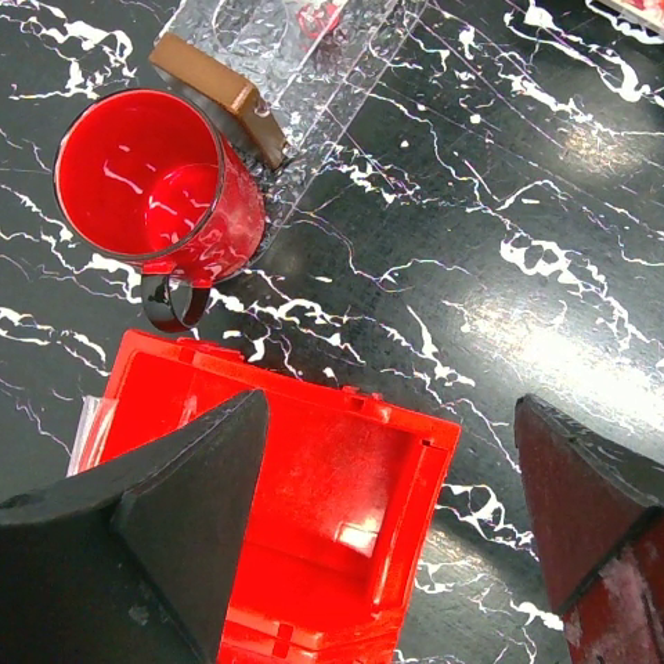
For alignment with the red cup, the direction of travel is left.
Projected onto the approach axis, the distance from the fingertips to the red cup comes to 0.205 m.
